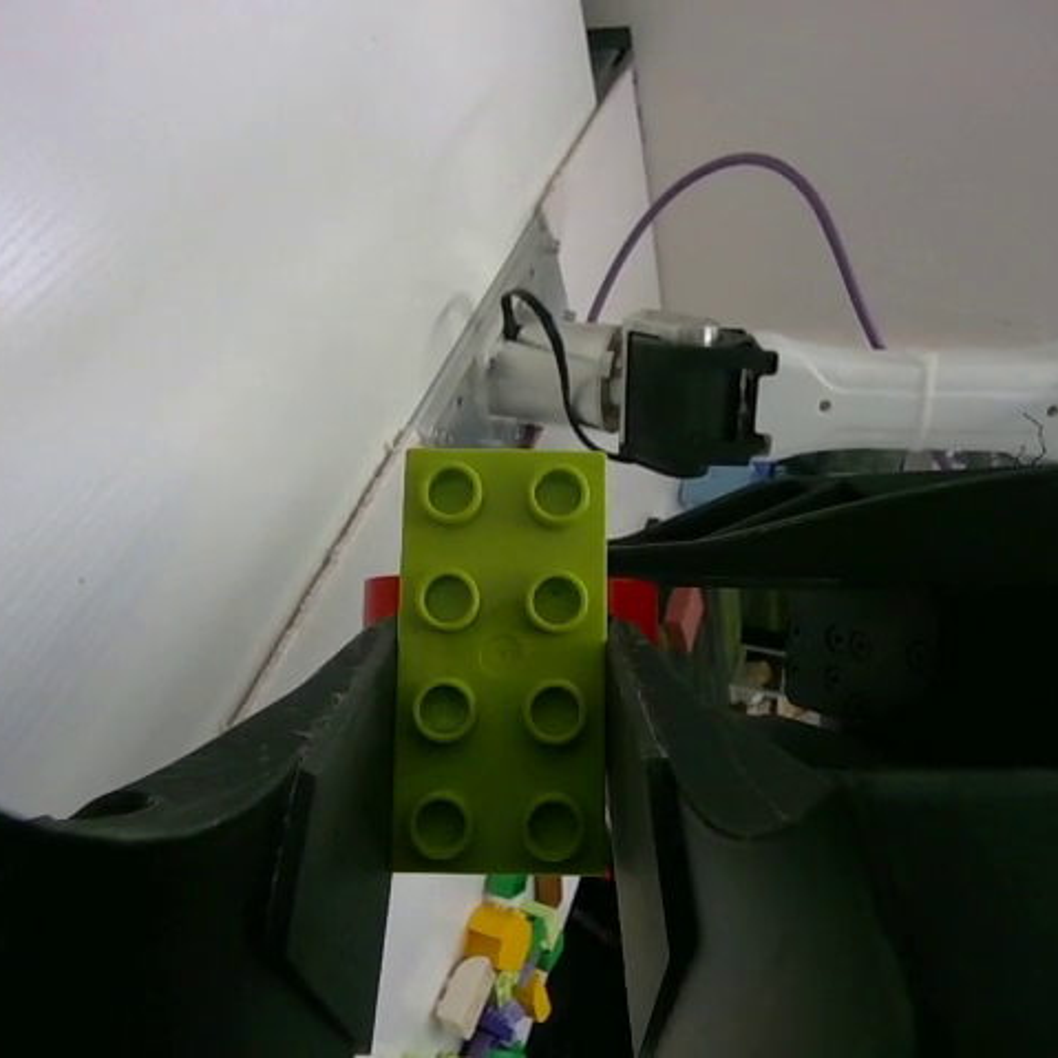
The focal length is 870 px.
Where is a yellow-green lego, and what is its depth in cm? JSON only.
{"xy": [502, 621], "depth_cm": 13.2}
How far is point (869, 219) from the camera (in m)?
0.71
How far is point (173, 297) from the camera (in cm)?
31.0
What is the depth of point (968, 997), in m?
0.03
